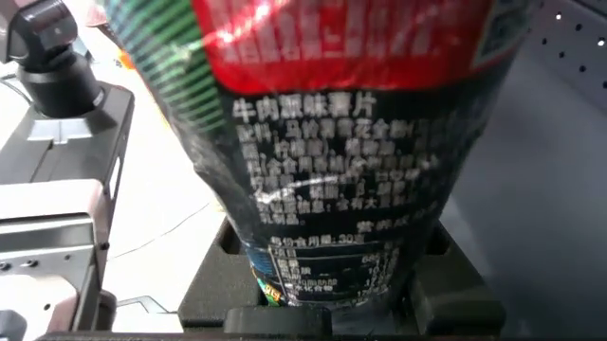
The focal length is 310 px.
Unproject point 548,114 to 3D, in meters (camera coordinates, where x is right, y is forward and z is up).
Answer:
(0.216, 0.268, 0.049)

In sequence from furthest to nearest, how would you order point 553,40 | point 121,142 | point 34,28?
point 121,142
point 34,28
point 553,40

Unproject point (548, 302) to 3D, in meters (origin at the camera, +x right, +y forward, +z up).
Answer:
(0.140, 0.175, -0.076)

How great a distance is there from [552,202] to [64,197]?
493mm

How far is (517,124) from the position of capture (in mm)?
265

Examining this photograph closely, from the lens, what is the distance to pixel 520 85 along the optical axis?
295 millimetres

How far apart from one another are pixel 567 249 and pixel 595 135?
0.387ft

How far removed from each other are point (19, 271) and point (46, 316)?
0.265 ft

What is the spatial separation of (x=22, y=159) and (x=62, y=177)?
2.60 inches

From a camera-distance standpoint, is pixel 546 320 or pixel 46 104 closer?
pixel 546 320

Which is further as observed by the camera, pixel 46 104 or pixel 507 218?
pixel 46 104

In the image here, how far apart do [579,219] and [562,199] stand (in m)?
0.017

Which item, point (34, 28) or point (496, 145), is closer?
point (496, 145)

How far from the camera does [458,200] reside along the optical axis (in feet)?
0.727

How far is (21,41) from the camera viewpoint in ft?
1.223

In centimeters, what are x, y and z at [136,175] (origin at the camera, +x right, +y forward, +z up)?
(-24.7, 46.0, -0.9)

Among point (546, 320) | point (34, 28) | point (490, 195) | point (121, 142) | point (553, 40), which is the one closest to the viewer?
point (546, 320)

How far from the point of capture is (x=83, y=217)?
37.1cm

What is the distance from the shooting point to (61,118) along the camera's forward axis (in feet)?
1.466

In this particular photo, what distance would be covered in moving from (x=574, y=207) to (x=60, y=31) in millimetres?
564

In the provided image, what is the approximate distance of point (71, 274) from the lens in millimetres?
339

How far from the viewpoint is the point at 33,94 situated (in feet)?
1.387

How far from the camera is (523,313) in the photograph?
174 millimetres
